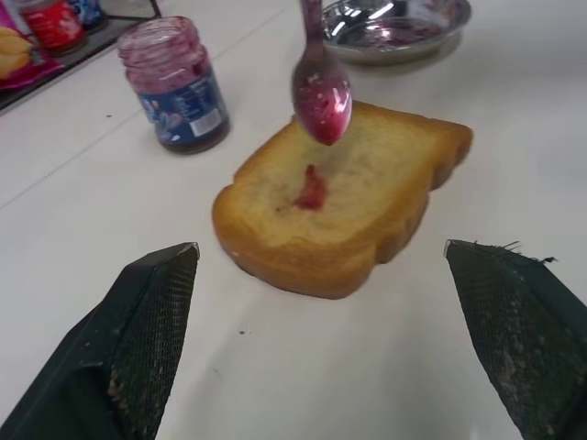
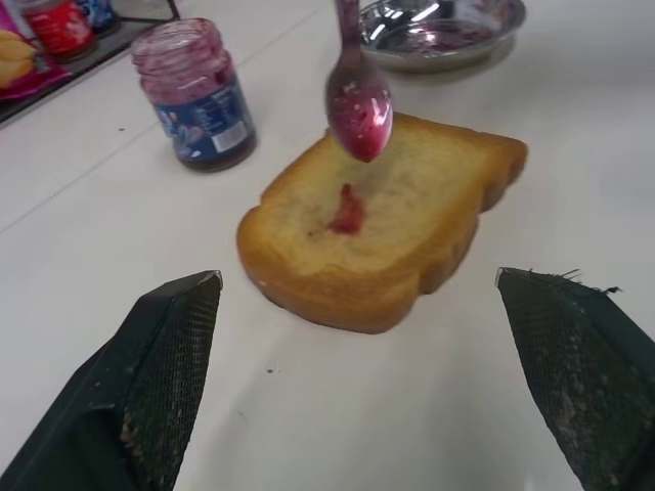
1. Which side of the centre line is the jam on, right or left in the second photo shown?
Left
